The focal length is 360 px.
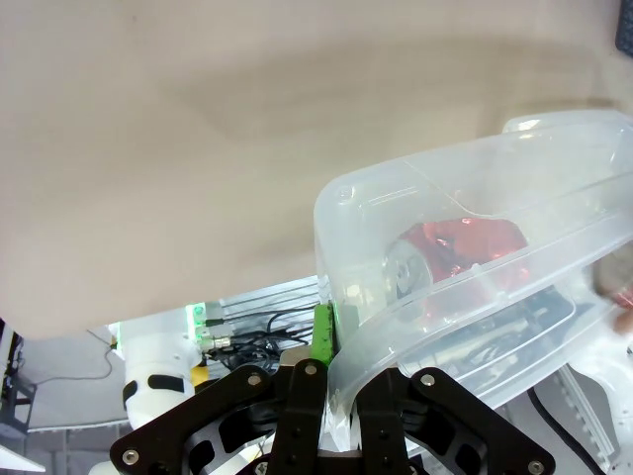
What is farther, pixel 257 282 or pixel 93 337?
pixel 93 337

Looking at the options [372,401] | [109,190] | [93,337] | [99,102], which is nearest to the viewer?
[372,401]

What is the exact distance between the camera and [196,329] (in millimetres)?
590

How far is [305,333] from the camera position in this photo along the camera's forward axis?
80.3 cm

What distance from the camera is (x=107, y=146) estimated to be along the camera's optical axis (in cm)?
26.6

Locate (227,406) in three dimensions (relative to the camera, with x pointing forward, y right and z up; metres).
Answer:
(0.093, -0.025, -0.047)

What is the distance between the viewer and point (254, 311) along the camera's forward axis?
0.699 metres

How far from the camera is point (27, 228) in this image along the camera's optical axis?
0.938 ft

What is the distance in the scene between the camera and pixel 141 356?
0.494m

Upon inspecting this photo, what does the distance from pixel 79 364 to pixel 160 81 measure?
7.685 ft

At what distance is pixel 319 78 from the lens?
11.16 inches

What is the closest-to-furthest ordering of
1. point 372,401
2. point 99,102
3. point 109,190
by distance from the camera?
point 372,401 → point 99,102 → point 109,190

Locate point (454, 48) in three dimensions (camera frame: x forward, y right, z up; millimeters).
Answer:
(290, 131, 185)

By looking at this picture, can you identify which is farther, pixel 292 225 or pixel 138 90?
pixel 292 225

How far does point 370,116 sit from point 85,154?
264mm

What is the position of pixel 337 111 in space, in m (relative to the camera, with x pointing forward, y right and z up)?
(0.310, 0.019, 0.119)

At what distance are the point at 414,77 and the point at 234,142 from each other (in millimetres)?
177

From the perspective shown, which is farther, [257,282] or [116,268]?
[257,282]

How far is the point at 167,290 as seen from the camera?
406mm

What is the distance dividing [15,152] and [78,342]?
200.3 cm

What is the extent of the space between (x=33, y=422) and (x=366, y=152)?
149.10 inches

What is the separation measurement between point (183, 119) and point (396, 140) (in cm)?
20.6

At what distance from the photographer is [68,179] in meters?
0.272
